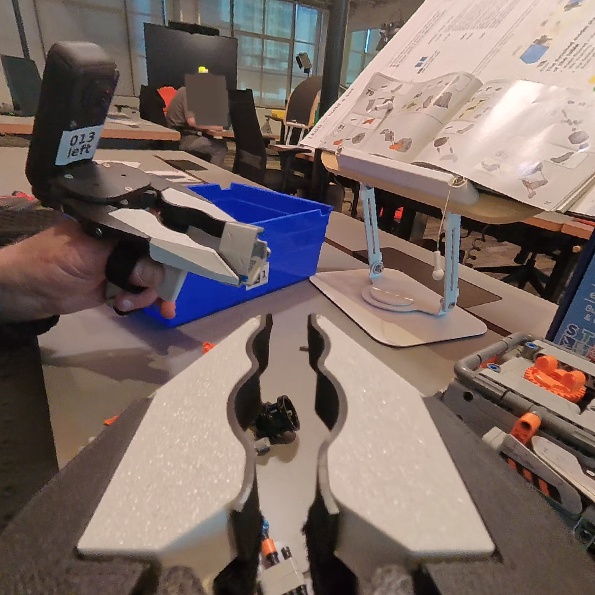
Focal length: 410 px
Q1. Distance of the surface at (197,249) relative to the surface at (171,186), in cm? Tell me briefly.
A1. Going straight from the surface at (171,186) to the surface at (197,249) covers 9.9 cm.

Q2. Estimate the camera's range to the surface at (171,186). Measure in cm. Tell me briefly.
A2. The range from the camera to the surface at (171,186) is 36.0 cm.

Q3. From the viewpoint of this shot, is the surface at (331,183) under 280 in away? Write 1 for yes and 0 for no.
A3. 1

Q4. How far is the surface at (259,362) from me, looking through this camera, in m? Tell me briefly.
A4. From the viewpoint of this photo, the surface at (259,362) is 0.124 m away.

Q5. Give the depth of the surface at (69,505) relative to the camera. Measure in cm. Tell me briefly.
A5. In this image, the depth of the surface at (69,505) is roughly 6.4 cm.

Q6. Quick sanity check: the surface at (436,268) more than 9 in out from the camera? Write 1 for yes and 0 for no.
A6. 1

